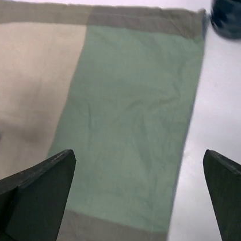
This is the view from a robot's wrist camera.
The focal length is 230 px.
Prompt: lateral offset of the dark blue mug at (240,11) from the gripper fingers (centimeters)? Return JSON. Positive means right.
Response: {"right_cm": 13.5}

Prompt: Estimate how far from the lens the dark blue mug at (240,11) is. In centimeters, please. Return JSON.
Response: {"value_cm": 29.6}

